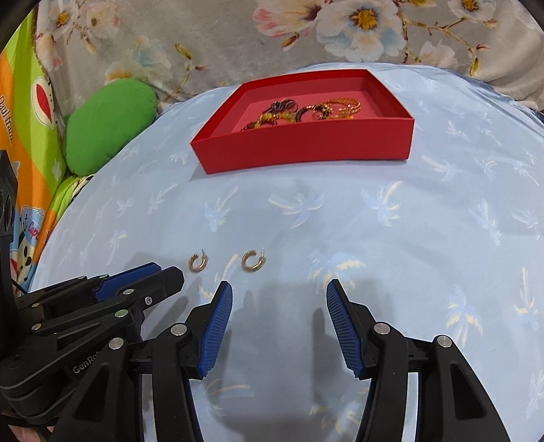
When the surface at (221, 59) and the surface at (137, 189) are compared by distance to the camera, the closer is the surface at (137, 189).
The z-distance from the camera to the surface at (198, 62) is 18.8 in.
From the viewpoint of this photo, the surface at (290, 262) is 6.4 in away.
Measured from the camera, the surface at (235, 309) is 5.9 in away.
The surface at (215, 270) is at a depth of 6.9 in.
The depth of the surface at (136, 96) is 19.5 in.
